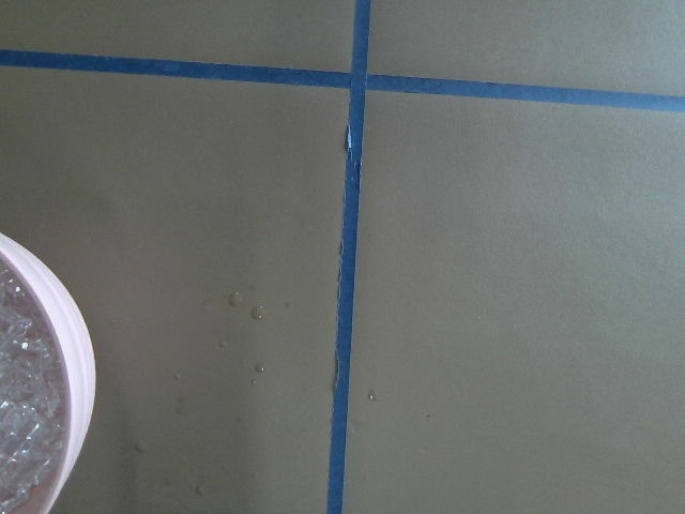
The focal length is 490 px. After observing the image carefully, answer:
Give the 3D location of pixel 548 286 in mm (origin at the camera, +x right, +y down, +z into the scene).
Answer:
(138, 21, 334)

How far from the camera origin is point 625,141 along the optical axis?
1.094 ft

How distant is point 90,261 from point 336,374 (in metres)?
0.175

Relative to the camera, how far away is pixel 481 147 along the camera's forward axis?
328 millimetres

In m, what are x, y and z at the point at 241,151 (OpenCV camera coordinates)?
(-0.066, -0.067, 0.320)

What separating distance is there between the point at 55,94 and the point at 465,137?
26.5 centimetres

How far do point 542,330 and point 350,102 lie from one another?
19.9 centimetres

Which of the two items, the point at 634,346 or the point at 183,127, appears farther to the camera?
the point at 634,346

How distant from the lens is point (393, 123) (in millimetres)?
325

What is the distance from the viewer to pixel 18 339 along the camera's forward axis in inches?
10.94

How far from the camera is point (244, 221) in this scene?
32.2 centimetres

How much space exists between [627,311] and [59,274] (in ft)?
1.239

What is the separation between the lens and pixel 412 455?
33.4 cm

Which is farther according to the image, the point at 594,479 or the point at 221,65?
the point at 594,479

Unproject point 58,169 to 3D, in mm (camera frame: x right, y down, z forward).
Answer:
(-182, -55, 315)

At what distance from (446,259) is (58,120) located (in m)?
0.266

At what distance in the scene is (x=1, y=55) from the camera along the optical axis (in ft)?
1.019

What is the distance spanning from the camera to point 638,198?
335 millimetres

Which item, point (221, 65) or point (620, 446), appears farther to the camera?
point (620, 446)

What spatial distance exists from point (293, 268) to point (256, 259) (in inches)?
0.98

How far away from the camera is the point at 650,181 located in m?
0.335
